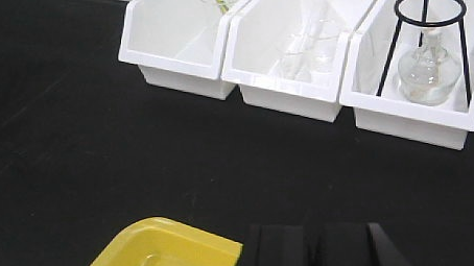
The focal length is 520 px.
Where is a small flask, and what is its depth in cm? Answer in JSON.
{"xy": [428, 69], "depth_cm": 64.9}
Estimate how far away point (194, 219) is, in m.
0.551
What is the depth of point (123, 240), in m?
0.498
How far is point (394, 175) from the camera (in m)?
0.578
